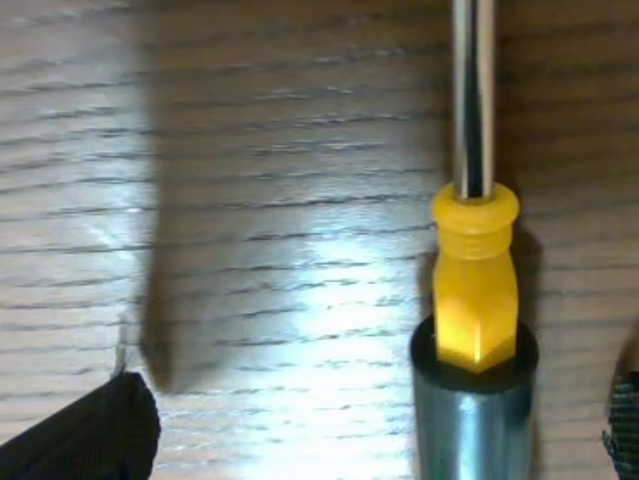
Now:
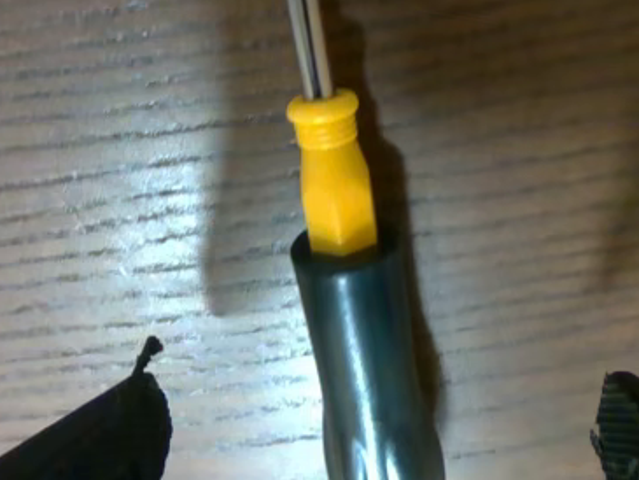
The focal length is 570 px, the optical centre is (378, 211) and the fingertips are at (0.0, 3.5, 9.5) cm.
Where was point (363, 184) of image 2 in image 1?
[510, 298]
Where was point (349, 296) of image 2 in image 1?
[476, 417]
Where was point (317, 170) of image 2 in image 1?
[462, 282]
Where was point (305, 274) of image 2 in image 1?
[423, 379]
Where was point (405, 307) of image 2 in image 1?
[527, 419]
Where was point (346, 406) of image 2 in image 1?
out of view
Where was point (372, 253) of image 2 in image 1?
[508, 370]
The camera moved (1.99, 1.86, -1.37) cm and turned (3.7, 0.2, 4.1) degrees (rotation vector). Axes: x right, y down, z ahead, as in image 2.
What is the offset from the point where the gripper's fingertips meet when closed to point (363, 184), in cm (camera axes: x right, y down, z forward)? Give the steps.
In image 1: (510, 298)
Lens distortion: small
With the camera's turn undone = (510, 298) rotated by (-3.7, -0.2, -4.1) degrees = (517, 326)
Shift in x = 517 - 363 = 154 px
Pixels from centre = 517 - 378 = 139 px
Depth = (focal length · move right - pixels from centre · move ahead) / shift = (570 · 1.99 - 139 · (-1.37)) / 154 = (1134.3 - (-190.43)) / 154 = 1324.73 / 154 = 8.6 cm
Right of the camera = (x - centre x) · depth / focal length = (363 - 378) · 8.6 / 570 = -0.2 cm
Down from the camera = (y - centre y) · depth / focal length = (184 - 211) · 8.6 / 570 = -0.4 cm
From the fingertips = (right, down, depth) - fingertips = (-0.2, -0.4, 8.6) - (0.0, 3.5, 9.5) = (-0.2, -3.9, -0.9) cm
Between the fingers? no
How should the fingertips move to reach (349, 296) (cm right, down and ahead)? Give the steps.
In image 1: (476, 417)
Lens distortion: small
With the camera's turn undone = (476, 417) rotated by (-3.7, -0.2, -4.1) degrees = (493, 452)
Shift in y = 452 - 296 = 156 px
Pixels from centre = 452 - 211 = 241 px
Depth = (focal length · move down - pixels from centre · move ahead) / shift = (570 · 1.86 - 241 · (-1.37)) / 156 = (1060.2 - (-330.17)) / 156 = 1390.37 / 156 = 8.9 cm
Right of the camera = (x - centre x) · depth / focal length = (349 - 378) · 8.9 / 570 = -0.5 cm
Down from the camera = (y - centre y) · depth / focal length = (296 - 211) · 8.9 / 570 = 1.3 cm
From the fingertips = (right, down, depth) - fingertips = (-0.5, 1.3, 8.9) - (0.0, 3.5, 9.5) = (-0.5, -2.2, -0.6) cm
Between the fingers? no
